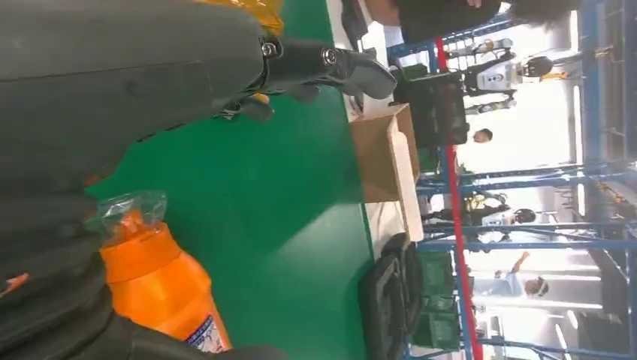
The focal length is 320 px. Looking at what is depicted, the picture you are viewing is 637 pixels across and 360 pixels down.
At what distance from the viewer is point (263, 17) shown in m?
0.490

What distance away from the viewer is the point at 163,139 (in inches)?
12.24

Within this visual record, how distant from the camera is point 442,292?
8.918 feet

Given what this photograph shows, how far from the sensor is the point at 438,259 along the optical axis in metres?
2.721

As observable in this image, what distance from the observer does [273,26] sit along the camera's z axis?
1.683 ft
